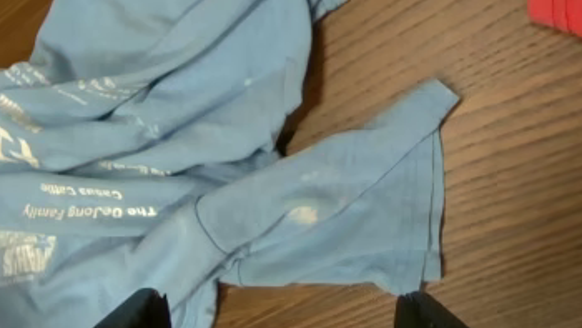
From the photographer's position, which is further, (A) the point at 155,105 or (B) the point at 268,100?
(A) the point at 155,105

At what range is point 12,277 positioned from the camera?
16.59 inches

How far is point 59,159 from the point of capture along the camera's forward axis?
38.1 centimetres

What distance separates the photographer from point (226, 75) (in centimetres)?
34.4

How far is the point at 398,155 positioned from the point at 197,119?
137 millimetres

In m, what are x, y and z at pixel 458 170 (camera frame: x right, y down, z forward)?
(0.095, 0.003, 0.310)

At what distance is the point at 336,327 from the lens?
345 millimetres

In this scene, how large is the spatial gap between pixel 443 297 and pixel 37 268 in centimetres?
29.7

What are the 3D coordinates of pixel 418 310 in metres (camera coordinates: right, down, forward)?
(0.019, 0.022, 0.085)

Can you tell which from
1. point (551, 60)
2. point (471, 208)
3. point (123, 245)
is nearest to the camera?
point (551, 60)

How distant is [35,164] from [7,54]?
0.11 meters

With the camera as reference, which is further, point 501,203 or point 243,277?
point 243,277

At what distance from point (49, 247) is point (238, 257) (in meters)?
0.16

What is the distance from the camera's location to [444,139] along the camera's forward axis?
31.1cm

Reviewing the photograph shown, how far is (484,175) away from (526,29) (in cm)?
8.3

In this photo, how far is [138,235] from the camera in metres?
0.38

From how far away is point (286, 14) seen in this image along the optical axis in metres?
0.32

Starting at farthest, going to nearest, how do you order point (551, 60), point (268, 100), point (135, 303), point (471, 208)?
1. point (268, 100)
2. point (471, 208)
3. point (551, 60)
4. point (135, 303)

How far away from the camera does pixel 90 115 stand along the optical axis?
1.217 feet

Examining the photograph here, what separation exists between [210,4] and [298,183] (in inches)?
4.91

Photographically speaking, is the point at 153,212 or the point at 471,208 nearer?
the point at 471,208

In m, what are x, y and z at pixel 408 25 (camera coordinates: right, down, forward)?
(0.069, -0.081, 0.313)

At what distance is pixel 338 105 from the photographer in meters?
0.33
